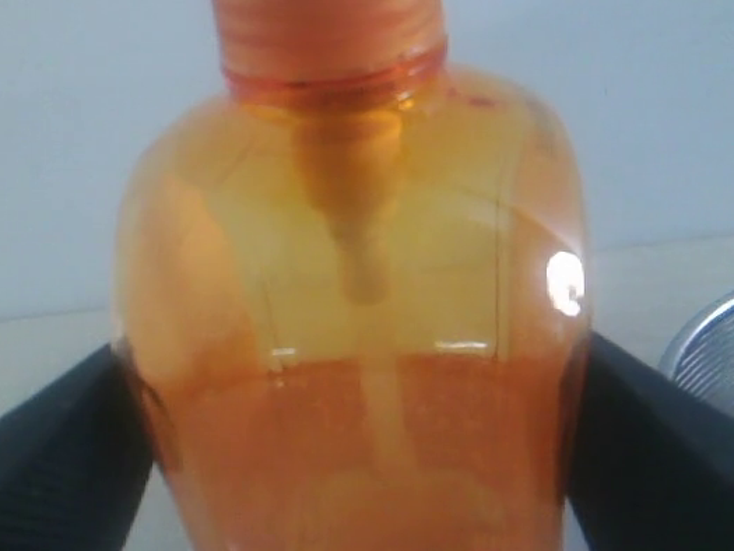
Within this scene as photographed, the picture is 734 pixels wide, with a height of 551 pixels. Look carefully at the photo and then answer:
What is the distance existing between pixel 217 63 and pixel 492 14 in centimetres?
17.3

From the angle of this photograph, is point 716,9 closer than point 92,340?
Yes

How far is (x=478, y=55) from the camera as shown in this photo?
0.417 meters

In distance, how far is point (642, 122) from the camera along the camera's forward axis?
1.430 feet

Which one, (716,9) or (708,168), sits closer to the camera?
(716,9)

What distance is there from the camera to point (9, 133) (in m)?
0.450

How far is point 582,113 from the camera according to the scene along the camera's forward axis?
0.435 m

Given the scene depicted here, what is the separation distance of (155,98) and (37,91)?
0.249ft

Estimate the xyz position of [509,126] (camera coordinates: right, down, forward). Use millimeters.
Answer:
(91, -95, 437)

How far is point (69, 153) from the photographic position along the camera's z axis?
1.504ft

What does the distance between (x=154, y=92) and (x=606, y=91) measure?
287mm

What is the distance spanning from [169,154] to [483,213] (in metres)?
0.209

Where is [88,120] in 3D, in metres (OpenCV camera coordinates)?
(-0.184, -0.102, 0.447)

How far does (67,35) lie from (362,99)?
0.189 m

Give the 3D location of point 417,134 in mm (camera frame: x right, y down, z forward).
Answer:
(32, -90, 438)

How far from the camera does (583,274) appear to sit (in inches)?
18.05

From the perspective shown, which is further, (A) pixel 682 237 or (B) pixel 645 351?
(A) pixel 682 237

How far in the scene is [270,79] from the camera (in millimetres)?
422

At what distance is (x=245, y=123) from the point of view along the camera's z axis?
441 millimetres

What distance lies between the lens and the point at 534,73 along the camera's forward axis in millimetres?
422

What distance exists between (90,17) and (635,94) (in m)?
0.341
